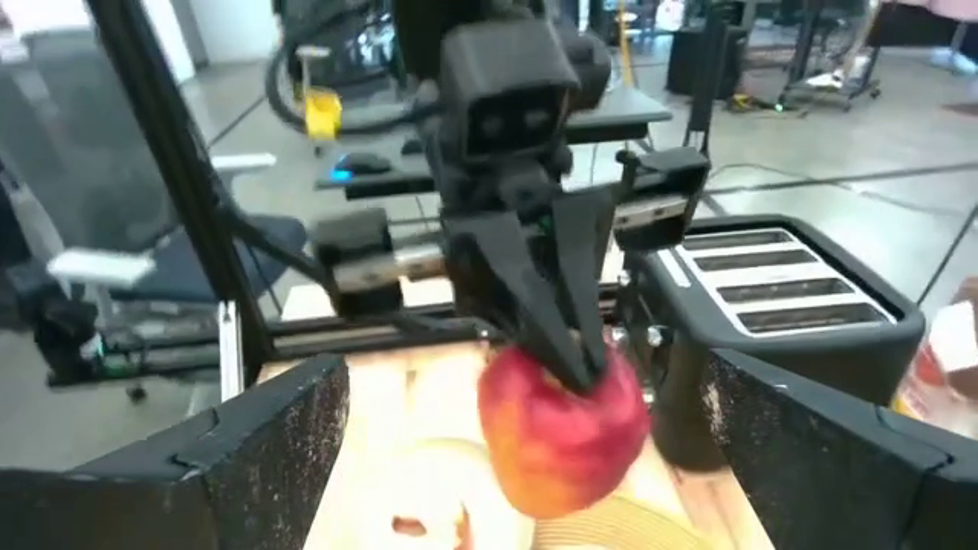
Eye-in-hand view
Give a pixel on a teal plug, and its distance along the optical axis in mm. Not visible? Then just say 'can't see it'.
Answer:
can't see it
